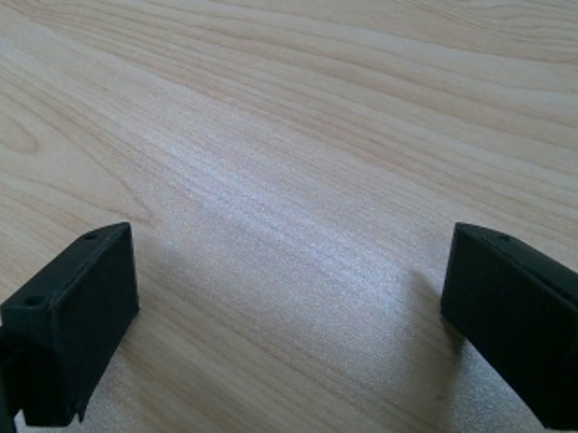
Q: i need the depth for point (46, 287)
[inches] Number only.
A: 2.3
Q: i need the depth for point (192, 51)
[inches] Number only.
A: 5.8
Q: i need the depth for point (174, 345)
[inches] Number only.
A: 3.8
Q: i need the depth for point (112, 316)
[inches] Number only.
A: 2.9
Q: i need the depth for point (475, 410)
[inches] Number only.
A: 3.7
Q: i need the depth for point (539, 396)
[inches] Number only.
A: 2.6
